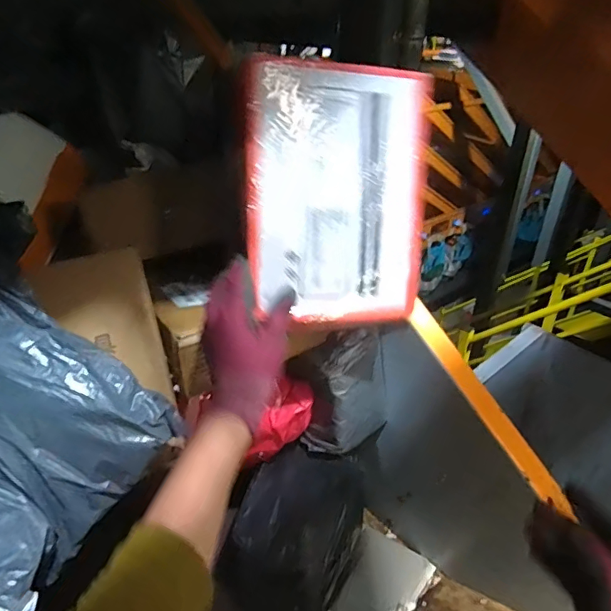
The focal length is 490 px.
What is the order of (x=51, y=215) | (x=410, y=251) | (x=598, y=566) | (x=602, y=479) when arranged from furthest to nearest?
(x=602, y=479) > (x=51, y=215) > (x=410, y=251) > (x=598, y=566)

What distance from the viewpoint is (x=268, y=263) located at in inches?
18.63

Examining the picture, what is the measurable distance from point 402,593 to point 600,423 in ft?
3.023

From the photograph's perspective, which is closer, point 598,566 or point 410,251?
point 598,566

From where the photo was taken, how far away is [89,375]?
0.395 meters

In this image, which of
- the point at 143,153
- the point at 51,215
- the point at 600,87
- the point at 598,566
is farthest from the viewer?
the point at 600,87

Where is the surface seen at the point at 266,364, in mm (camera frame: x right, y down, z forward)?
(-34, 53, 440)

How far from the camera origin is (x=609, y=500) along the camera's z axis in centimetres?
130.4

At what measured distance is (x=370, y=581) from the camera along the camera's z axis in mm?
690

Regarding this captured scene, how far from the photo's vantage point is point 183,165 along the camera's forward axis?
62.8cm

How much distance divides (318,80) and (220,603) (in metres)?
0.653

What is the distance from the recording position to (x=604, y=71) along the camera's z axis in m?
2.075

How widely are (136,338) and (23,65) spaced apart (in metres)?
0.506

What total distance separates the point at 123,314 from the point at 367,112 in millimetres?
314

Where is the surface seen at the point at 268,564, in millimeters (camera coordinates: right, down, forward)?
(-42, 293, 556)

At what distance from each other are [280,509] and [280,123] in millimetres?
436

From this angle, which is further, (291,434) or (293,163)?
(291,434)

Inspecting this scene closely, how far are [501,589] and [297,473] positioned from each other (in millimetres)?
312

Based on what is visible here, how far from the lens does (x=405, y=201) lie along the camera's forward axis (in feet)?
1.639

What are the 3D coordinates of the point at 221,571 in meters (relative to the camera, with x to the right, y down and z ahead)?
(-0.117, 0.373, 0.688)

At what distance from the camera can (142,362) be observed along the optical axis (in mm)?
494

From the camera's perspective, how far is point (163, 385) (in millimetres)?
491

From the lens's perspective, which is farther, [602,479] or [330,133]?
[602,479]
